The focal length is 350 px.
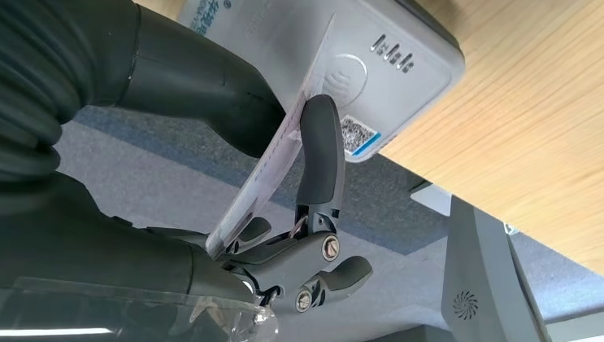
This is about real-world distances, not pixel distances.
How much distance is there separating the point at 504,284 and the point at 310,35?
4.078 feet

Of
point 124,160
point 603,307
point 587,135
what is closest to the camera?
point 587,135

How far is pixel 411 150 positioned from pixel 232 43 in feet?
0.462

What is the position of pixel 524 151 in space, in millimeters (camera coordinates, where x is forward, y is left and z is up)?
(240, -154, 13)

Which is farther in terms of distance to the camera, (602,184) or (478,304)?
(478,304)

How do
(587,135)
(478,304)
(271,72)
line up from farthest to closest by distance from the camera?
(478,304)
(587,135)
(271,72)

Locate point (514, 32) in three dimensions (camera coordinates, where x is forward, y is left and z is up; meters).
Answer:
(0.175, -0.107, 0.070)

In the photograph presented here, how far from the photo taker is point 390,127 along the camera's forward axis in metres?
0.182

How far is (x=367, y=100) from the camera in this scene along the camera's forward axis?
0.561 ft

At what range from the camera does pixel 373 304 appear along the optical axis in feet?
8.328

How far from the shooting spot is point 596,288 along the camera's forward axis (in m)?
2.339

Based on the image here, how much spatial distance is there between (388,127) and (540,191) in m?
0.174

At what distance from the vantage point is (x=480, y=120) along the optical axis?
8.63 inches

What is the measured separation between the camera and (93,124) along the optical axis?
125.6 cm

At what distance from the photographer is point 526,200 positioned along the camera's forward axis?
282 mm

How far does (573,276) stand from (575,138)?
2.618 metres

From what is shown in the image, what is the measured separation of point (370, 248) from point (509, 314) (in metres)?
0.905

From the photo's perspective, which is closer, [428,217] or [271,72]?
[271,72]

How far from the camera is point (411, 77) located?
159 millimetres

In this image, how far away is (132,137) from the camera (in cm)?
129.8

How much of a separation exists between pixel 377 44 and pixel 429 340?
3194mm

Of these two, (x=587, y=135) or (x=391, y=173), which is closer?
(x=587, y=135)

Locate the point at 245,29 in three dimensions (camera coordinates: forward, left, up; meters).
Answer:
(0.155, 0.025, 0.062)
